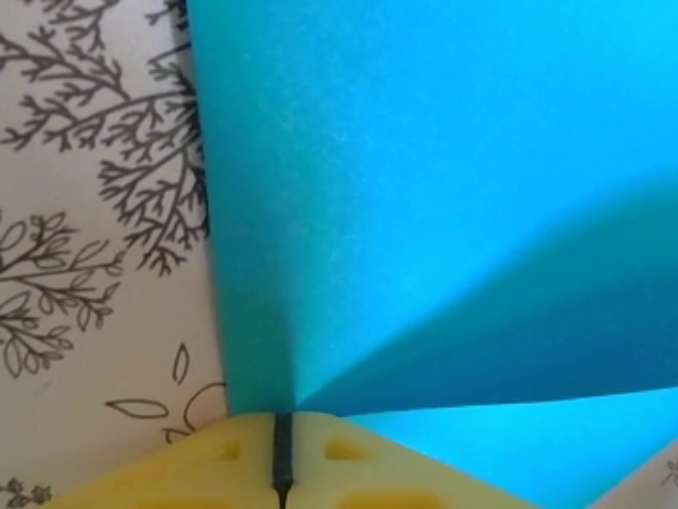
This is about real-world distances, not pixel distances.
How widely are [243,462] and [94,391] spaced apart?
1.8 centimetres

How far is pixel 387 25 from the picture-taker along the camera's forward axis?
7.9cm

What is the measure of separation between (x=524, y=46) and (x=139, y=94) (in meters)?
0.05

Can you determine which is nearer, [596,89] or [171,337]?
[171,337]

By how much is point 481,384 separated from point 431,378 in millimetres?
12

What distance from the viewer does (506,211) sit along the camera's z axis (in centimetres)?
10.4

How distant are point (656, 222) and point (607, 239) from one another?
0.039 ft

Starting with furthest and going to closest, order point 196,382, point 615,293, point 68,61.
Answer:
point 615,293, point 196,382, point 68,61

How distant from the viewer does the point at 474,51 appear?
0.289 ft

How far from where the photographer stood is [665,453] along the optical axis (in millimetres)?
161

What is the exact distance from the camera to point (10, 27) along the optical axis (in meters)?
0.06

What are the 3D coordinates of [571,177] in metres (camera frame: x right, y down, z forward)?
(0.034, -0.011, 0.109)

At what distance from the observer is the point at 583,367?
130 millimetres

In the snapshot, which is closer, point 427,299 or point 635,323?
point 427,299

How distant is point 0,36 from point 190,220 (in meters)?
0.03

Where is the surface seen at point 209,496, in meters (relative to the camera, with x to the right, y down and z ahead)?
(-0.013, 0.023, 0.072)

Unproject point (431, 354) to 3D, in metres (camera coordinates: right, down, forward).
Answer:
(0.013, 0.014, 0.106)

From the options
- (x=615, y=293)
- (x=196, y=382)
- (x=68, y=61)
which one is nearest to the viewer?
(x=68, y=61)

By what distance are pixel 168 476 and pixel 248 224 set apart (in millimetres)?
27

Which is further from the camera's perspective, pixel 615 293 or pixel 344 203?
pixel 615 293

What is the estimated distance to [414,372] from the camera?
0.11 meters

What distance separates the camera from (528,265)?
0.11 m

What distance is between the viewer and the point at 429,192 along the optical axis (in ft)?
0.31
